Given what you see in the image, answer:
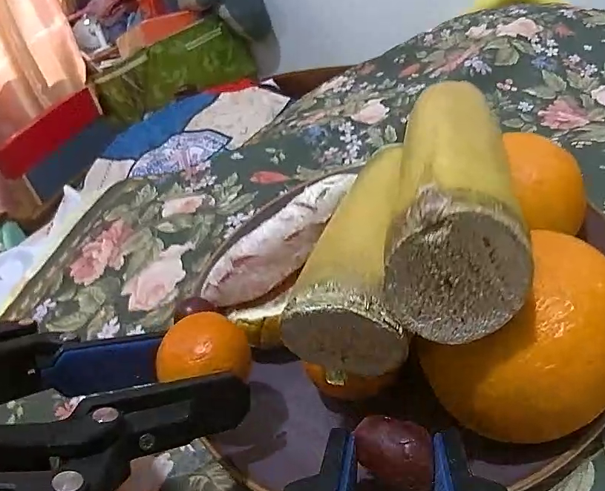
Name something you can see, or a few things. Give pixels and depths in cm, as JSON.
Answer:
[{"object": "dark red fruit", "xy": [394, 454], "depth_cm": 10.9}, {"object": "large orange", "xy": [535, 346], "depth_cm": 9.7}]

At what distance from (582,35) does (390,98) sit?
0.234 m

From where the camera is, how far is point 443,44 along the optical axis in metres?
0.503

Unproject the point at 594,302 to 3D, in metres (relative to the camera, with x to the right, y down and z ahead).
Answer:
(0.073, 0.012, 0.098)

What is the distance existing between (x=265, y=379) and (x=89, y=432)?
9.5 centimetres

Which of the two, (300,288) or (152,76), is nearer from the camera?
(300,288)

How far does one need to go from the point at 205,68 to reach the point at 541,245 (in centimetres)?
161.1

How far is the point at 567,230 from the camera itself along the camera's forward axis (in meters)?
0.155

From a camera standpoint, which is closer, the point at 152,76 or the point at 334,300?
the point at 334,300

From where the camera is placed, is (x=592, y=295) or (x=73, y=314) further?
(x=73, y=314)

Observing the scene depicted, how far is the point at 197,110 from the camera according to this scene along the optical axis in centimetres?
102.6

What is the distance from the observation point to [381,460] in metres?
0.110

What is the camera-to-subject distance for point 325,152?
38.5 centimetres

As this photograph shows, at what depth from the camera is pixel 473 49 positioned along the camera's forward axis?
1.477ft

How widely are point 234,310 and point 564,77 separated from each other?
385mm

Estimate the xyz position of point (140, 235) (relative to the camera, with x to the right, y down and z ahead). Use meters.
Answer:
(-0.107, -0.010, 0.293)

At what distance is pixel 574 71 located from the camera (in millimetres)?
377

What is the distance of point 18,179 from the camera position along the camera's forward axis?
3.178 ft
